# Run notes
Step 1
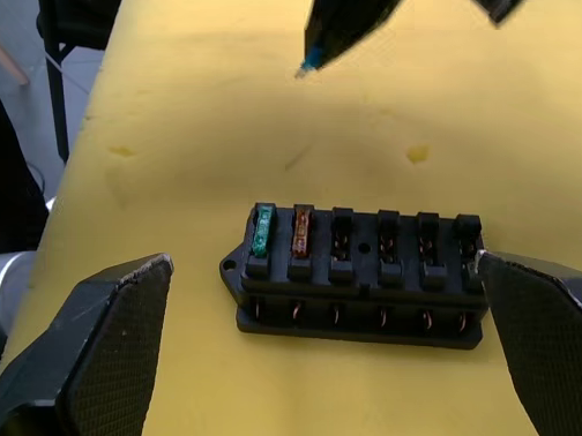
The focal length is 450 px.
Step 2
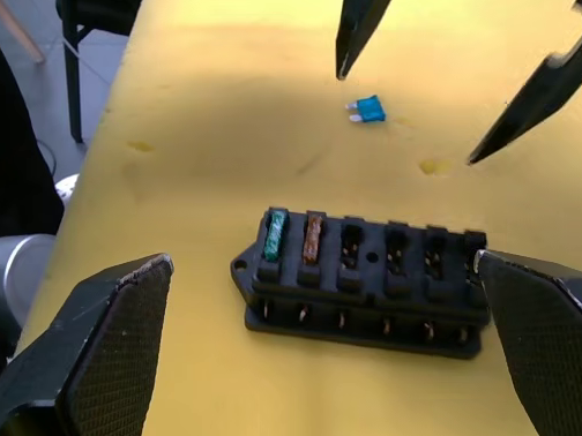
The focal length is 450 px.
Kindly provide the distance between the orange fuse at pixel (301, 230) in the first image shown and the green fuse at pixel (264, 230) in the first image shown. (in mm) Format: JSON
{"answer_mm": 14}
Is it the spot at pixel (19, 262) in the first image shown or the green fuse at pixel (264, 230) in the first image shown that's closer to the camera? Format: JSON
{"answer": "green fuse at pixel (264, 230) in the first image shown"}
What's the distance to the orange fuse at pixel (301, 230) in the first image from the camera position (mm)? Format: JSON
{"answer_mm": 162}
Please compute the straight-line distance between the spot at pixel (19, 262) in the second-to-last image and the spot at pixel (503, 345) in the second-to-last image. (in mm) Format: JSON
{"answer_mm": 359}
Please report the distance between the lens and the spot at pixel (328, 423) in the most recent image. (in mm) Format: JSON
{"answer_mm": 161}
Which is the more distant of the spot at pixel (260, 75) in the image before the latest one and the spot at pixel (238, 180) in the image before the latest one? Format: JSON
{"answer": "spot at pixel (260, 75) in the image before the latest one"}
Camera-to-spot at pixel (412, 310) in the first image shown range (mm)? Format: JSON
{"answer_mm": 162}
